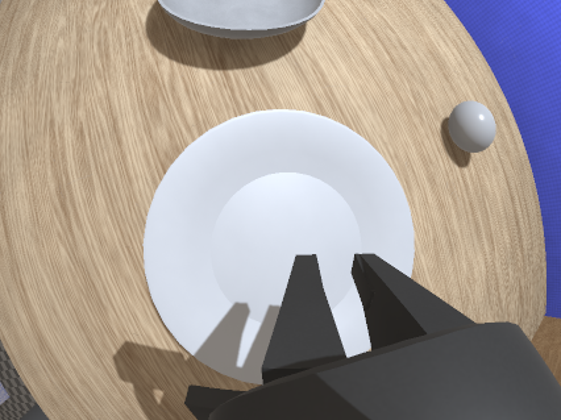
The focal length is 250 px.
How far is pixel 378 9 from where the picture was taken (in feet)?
0.861

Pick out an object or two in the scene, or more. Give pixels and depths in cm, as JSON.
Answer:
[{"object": "ball", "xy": [472, 127], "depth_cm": 21.0}, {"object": "plate", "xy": [257, 228], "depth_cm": 19.3}]

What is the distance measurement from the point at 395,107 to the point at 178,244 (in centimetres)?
26.1

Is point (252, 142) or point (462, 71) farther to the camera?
point (462, 71)

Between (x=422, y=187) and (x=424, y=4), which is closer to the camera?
(x=422, y=187)

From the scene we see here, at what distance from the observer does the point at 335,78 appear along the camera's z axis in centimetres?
22.7

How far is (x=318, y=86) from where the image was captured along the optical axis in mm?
222

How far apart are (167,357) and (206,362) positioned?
4.4 cm

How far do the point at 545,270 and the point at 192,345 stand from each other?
2.439 ft

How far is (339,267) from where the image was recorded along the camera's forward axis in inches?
8.08

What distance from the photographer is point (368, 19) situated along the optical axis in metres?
0.253

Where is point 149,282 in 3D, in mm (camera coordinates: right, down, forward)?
(-93, 52, 152)

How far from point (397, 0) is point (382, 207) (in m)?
0.378

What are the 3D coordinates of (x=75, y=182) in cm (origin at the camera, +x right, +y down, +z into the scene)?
(-18.0, -2.3, 16.3)

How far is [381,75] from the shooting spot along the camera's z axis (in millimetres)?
243

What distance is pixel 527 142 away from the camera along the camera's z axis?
0.327m

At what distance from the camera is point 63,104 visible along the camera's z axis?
0.162m
